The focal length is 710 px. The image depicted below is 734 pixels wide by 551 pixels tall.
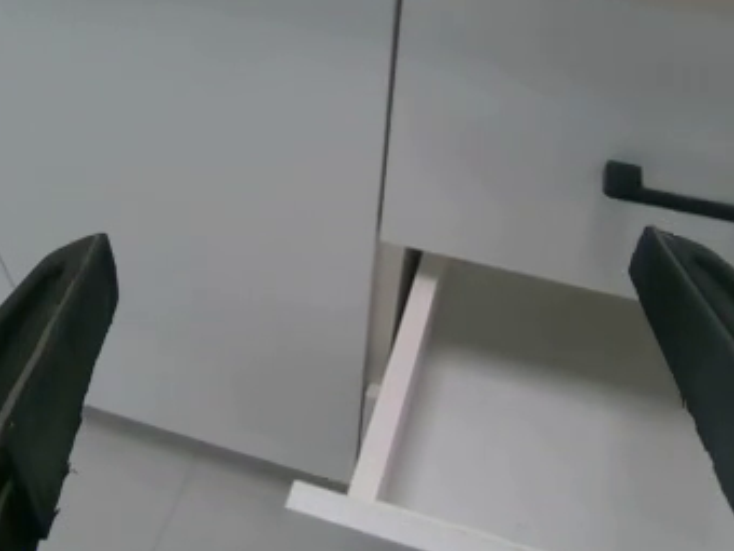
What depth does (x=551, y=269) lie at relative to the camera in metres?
0.501

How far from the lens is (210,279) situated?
24.19 inches

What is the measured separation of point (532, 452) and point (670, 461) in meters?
0.118

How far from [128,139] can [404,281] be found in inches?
9.42

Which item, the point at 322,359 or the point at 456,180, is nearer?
the point at 456,180

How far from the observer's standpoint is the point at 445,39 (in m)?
0.392

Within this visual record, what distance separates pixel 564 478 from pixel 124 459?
622 mm

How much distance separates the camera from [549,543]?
56.8cm

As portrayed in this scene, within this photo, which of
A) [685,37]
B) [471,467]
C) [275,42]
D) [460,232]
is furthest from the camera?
[471,467]

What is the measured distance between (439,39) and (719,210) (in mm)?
186

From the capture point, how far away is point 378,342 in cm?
62.5

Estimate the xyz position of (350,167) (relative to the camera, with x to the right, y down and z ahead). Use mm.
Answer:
(-13, -73, 479)

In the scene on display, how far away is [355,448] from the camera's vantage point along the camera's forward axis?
77.1 centimetres

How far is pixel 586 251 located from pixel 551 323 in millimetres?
233

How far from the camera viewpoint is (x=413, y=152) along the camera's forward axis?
45.8 centimetres

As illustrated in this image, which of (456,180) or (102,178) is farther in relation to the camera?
(102,178)

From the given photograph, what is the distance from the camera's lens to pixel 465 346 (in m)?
0.682

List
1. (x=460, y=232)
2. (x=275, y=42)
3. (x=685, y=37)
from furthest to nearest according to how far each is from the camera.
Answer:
(x=460, y=232) → (x=275, y=42) → (x=685, y=37)

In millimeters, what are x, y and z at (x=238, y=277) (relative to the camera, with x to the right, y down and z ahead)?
(-112, 1, 601)

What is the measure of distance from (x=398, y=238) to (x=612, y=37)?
0.205 m

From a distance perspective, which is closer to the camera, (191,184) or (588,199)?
(588,199)

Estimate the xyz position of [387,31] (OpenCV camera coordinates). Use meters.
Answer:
(0.010, -0.135, 0.395)

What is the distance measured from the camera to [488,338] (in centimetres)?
68.9
